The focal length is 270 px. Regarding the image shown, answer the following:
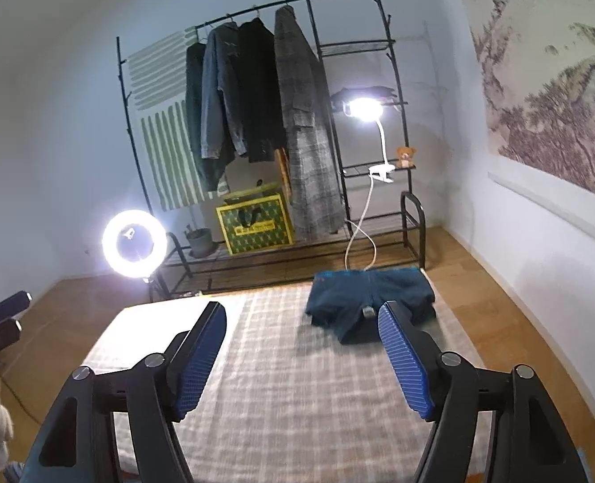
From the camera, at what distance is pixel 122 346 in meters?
0.714

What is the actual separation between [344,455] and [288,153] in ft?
3.405

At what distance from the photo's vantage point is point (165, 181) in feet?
4.198

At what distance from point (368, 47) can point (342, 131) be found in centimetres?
50.8

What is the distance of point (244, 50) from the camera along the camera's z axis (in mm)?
886

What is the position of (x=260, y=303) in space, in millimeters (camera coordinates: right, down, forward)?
(-114, 192, 821)

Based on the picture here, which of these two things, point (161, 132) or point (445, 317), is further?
point (161, 132)

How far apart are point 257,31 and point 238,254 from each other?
1.074 meters

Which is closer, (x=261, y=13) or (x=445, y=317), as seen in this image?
(x=445, y=317)

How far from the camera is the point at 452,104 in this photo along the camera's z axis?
1.185 meters

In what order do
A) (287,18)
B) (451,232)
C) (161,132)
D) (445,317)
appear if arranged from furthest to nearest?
(451,232), (161,132), (287,18), (445,317)

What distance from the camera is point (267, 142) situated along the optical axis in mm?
995

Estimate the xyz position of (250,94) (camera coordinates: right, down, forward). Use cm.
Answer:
(-18.2, -56.3, 92.6)

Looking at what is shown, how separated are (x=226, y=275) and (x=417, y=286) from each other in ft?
3.963

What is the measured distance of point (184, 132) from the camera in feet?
3.879

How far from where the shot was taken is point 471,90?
0.937m

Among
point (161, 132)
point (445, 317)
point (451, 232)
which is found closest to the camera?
point (445, 317)

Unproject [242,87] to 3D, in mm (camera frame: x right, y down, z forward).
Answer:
(-218, -601, 923)

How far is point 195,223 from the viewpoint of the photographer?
1.513m

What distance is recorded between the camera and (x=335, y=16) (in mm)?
1090

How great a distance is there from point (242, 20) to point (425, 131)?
1.233 m

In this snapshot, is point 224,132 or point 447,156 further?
point 447,156

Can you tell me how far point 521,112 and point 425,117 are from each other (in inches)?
32.90
